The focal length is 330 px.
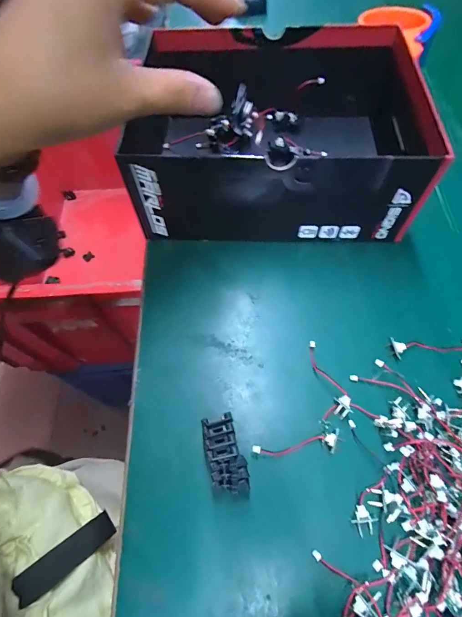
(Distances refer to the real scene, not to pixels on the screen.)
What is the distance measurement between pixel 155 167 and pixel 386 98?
289 mm

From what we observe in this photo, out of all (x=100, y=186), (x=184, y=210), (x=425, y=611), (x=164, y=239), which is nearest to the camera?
(x=425, y=611)

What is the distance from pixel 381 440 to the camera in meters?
0.22

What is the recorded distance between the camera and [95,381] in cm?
70.5

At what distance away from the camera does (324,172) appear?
24.4cm

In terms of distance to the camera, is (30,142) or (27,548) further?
(27,548)

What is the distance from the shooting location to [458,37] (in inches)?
60.25

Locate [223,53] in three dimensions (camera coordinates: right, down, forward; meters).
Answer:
(-0.008, -0.255, 0.338)

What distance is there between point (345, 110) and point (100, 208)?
2.376 feet

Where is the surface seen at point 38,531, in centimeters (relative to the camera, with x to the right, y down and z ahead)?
(-16.9, 19.6, 28.6)

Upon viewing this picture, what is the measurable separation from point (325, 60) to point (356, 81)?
4.4cm

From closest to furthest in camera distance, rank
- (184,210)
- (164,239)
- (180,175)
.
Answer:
(180,175) → (184,210) → (164,239)

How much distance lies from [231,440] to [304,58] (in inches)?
14.38

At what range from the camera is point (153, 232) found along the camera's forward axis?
0.31 meters

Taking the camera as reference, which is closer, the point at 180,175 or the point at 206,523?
the point at 206,523

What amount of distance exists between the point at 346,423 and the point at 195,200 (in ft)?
0.68

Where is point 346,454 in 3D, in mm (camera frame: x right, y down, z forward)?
(78, 98, 219)

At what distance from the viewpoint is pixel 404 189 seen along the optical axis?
0.835ft

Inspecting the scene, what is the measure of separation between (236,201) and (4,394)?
93.3 cm

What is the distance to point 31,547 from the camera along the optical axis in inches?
10.70

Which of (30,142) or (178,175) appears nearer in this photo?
(30,142)

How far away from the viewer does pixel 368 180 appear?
250mm

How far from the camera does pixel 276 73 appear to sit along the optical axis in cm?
34.7
